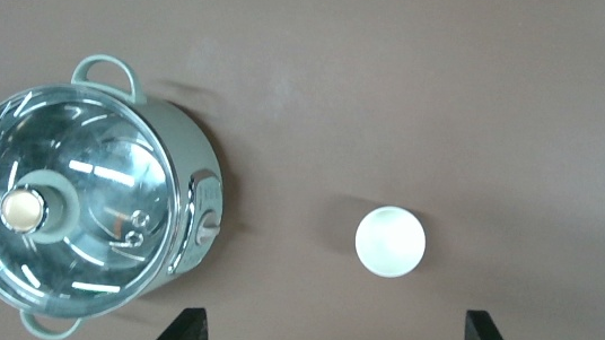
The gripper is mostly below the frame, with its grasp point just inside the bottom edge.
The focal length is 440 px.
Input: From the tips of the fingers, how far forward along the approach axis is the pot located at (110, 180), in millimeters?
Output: 345
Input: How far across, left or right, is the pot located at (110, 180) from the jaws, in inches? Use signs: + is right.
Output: -11.3
